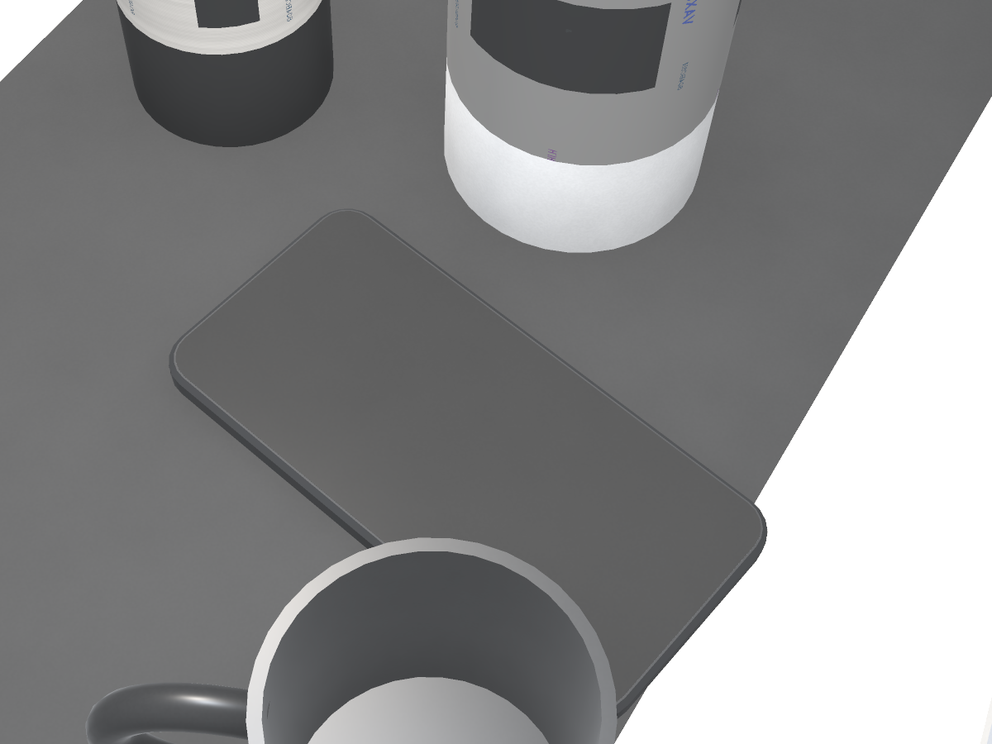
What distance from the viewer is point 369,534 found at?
41.4 centimetres

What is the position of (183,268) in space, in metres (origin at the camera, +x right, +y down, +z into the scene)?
(-0.087, -0.029, 0.461)

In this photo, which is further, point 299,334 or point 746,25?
point 746,25

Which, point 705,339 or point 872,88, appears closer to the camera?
point 705,339

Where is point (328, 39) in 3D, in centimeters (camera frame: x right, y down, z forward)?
(-4.9, -9.7, 48.1)

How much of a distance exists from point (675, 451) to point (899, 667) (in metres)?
0.077

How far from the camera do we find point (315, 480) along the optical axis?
0.420 metres

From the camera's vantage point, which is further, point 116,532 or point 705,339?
point 705,339

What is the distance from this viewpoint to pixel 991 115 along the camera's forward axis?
1.654 ft

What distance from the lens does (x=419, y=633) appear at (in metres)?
0.375

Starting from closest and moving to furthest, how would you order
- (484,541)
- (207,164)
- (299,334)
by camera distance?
(484,541)
(299,334)
(207,164)

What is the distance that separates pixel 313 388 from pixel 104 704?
0.122 m

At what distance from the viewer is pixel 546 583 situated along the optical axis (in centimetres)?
33.5

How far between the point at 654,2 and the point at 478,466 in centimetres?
12.4

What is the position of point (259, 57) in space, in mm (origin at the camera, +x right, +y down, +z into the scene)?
(-65, -86, 454)

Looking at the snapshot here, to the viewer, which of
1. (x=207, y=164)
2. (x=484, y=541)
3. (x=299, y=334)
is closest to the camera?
(x=484, y=541)

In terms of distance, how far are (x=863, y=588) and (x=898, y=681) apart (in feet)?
0.084

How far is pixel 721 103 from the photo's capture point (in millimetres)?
501

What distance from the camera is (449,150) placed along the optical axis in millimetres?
474

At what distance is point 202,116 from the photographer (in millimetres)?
473

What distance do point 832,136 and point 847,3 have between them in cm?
5.5

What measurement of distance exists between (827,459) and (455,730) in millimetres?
125

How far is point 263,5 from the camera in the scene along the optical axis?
0.439m
